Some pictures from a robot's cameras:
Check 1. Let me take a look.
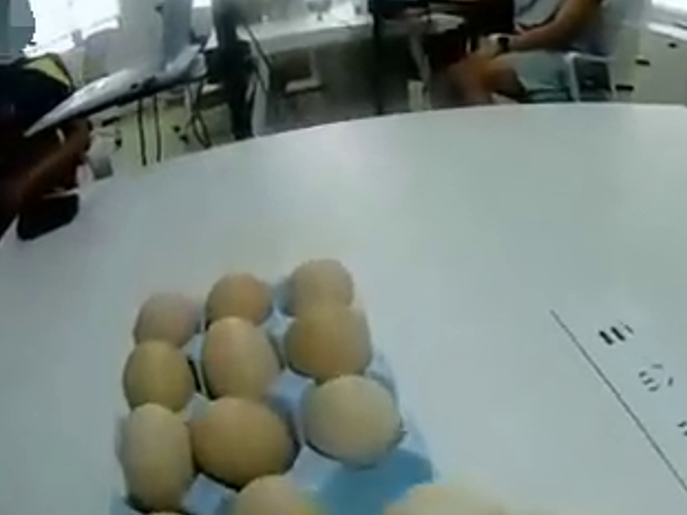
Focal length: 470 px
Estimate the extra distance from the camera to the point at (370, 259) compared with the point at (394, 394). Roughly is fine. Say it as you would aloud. One hundred fifty millimetres.
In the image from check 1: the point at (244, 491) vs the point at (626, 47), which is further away The point at (626, 47).
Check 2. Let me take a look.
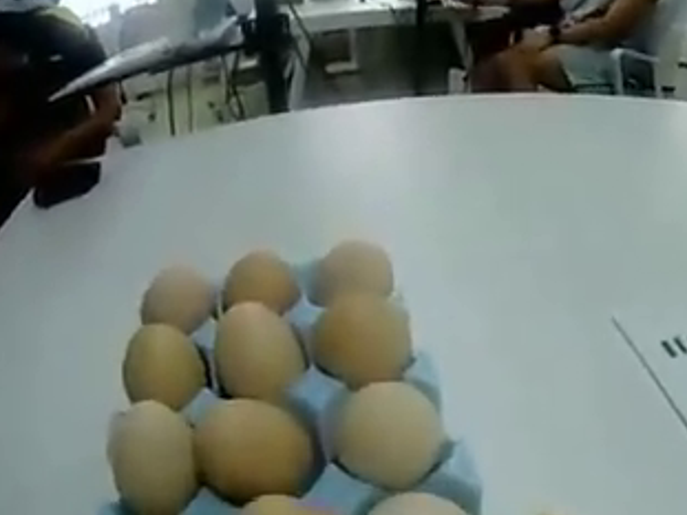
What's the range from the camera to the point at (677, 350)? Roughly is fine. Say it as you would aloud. Two hundred eleven millimetres.
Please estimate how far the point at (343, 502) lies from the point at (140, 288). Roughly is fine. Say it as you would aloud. Two hundred forty millimetres.
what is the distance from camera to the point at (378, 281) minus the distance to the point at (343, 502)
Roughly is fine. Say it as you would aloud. Eighty-two millimetres.
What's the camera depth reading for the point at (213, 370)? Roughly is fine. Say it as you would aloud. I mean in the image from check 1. Two hundred nineteen millimetres.
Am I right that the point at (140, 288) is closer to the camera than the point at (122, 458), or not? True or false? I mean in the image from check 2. False.
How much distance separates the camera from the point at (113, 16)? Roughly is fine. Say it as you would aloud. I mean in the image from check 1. Three thousand six hundred thirty-five millimetres.
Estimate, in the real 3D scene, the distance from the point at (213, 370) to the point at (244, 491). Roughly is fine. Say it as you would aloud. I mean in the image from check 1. Seventy-seven millimetres.
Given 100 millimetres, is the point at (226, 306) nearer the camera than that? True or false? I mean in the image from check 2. False.
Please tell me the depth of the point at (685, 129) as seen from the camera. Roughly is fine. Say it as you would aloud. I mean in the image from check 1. Six hundred eleven millimetres.
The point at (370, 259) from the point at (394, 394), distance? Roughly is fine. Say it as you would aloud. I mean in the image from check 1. One hundred sixty-two millimetres.
